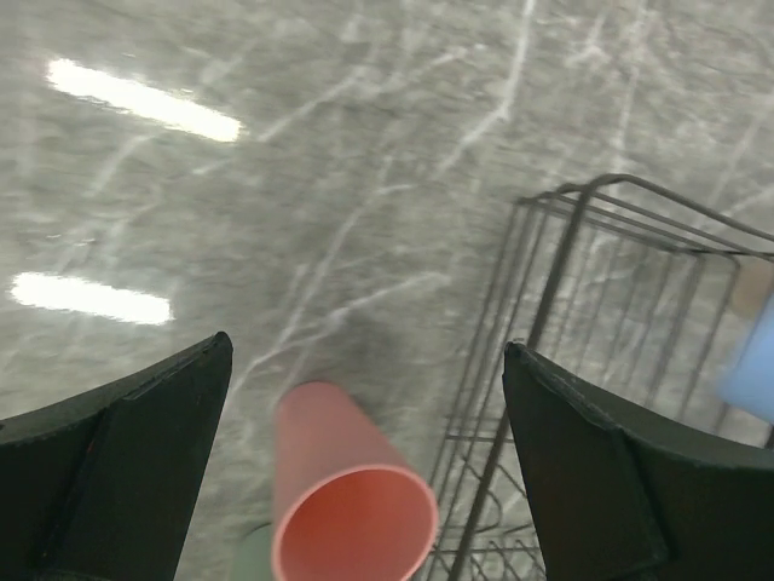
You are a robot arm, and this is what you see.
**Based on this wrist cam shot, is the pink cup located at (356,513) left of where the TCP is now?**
yes

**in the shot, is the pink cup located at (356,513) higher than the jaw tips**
no

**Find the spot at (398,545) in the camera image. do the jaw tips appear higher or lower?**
higher

